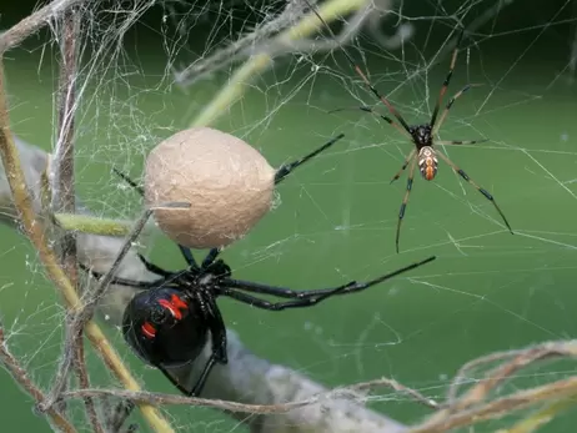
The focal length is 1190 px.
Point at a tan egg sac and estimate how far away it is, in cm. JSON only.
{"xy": [207, 187], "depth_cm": 11.0}
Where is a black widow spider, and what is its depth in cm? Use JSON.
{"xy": [195, 307], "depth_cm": 13.3}
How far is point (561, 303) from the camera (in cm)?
16.5
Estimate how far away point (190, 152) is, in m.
0.111
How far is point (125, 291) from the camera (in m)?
0.135
